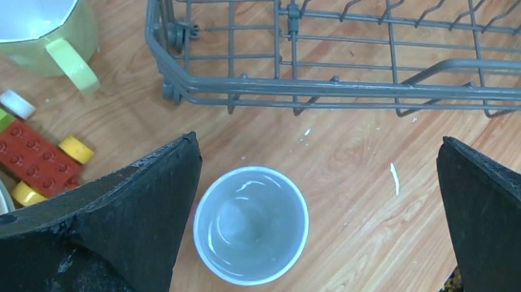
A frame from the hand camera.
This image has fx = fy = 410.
Which direction, right or left, takes the gripper closer to the red block at <23, 151>?
A) right B) left
B
to line up with the mug at <11, 3>, should the gripper go left or right?
A) left B) right
A
If the gripper were moved 4.4 centimeters forward, would its fingertips stop short of the red block at <23, 151>?
A) Yes B) No
A
